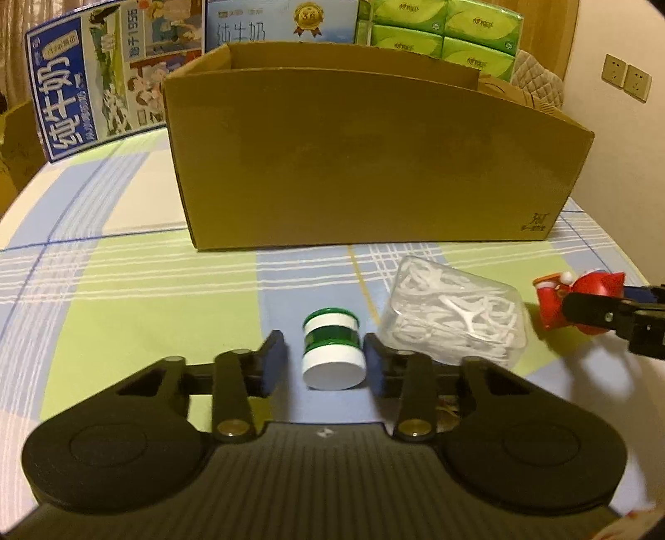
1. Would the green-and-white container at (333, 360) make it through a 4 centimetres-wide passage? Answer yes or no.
Yes.
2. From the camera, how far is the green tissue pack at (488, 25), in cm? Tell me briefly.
Somewhere near 34.3 centimetres.
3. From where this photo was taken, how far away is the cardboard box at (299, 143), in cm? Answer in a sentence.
That's 16.8 centimetres.
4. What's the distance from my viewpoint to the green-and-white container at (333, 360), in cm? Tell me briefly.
Estimated at 12.6 centimetres.
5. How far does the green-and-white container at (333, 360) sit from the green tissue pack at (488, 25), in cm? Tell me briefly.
Roughly 55.5 centimetres.
